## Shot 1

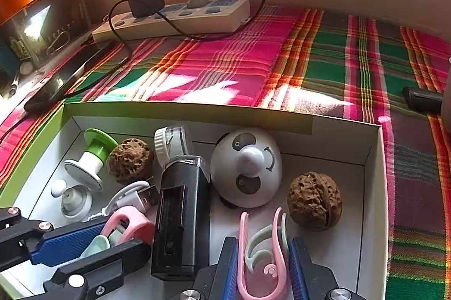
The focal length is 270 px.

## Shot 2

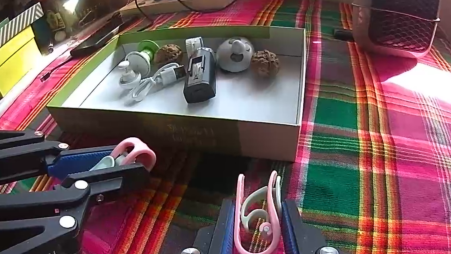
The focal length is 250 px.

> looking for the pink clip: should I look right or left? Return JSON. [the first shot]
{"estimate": "left"}
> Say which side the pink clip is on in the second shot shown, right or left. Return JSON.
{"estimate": "left"}
